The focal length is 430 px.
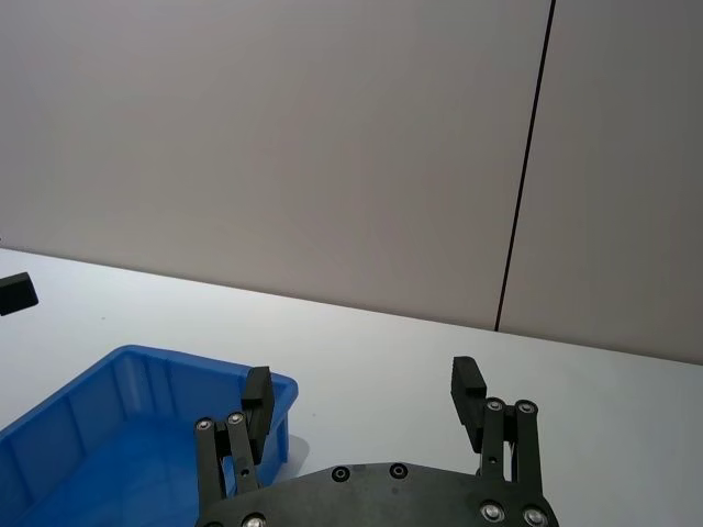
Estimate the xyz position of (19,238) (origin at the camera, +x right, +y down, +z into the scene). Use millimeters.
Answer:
(-583, -44, 755)

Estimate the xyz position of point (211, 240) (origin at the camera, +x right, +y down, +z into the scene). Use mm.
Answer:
(-205, -34, 640)

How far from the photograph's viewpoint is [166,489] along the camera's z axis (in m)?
0.335

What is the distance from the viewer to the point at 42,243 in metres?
0.742

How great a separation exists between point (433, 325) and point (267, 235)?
0.259 meters

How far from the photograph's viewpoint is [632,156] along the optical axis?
17.45 inches

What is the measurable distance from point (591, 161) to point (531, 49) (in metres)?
0.133

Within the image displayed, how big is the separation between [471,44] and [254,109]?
26.8 centimetres

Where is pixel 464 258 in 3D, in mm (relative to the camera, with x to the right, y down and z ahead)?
(142, -7, 540)

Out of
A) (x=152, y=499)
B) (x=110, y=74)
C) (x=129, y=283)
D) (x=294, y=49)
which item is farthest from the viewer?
(x=129, y=283)

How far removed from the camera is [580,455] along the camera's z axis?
383 mm

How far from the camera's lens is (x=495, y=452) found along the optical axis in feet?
0.409

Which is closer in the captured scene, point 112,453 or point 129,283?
point 112,453

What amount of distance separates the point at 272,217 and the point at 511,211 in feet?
1.011

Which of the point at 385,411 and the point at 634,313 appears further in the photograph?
the point at 634,313

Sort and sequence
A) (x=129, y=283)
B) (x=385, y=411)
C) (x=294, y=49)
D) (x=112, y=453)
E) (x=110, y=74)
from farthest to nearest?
(x=129, y=283), (x=110, y=74), (x=294, y=49), (x=385, y=411), (x=112, y=453)

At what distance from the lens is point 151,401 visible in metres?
0.400

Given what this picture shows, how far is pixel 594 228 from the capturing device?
0.481 metres

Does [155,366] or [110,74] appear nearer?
[155,366]

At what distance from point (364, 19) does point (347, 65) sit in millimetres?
50

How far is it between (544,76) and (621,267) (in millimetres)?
230

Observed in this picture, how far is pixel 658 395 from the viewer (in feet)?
1.490

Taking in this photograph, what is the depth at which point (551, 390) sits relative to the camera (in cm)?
45.9
